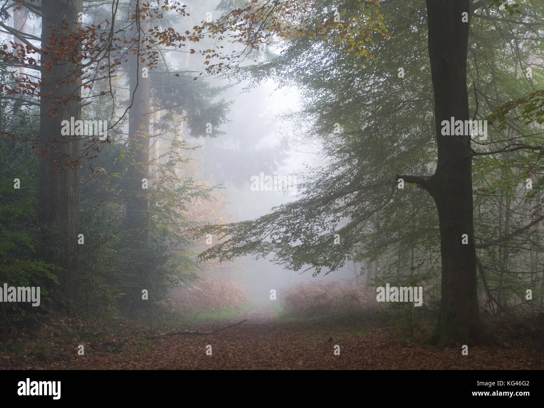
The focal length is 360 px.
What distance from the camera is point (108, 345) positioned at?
7.20 m

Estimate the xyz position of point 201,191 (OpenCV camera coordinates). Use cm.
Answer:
(-340, -58, 1733)

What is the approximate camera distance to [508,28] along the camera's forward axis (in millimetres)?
8843

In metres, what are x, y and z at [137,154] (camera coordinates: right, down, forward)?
(-5.63, -2.06, 15.11)

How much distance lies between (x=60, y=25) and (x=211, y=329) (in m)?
9.00

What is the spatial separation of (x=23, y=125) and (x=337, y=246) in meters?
9.53

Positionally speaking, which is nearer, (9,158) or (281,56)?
(9,158)

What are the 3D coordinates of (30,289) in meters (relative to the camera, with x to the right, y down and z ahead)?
(-4.90, 1.74, 7.33)

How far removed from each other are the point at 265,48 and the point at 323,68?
11680mm

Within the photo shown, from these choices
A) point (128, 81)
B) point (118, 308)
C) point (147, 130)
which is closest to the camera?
point (118, 308)

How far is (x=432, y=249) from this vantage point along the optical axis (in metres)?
9.28

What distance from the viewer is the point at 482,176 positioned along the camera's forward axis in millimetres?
7786

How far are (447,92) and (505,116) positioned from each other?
1.39 meters

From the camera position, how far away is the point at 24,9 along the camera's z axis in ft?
55.5

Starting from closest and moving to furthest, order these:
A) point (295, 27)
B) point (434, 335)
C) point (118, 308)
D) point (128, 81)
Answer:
point (434, 335) → point (295, 27) → point (118, 308) → point (128, 81)

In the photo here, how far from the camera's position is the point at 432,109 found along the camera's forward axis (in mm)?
9303

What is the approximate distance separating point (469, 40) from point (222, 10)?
60.0ft

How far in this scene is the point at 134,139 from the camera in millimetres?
14977

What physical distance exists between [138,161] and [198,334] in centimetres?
852

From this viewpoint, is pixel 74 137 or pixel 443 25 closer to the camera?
pixel 443 25

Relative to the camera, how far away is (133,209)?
14.9 metres

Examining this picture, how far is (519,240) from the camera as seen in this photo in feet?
26.7

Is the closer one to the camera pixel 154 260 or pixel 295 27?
pixel 295 27
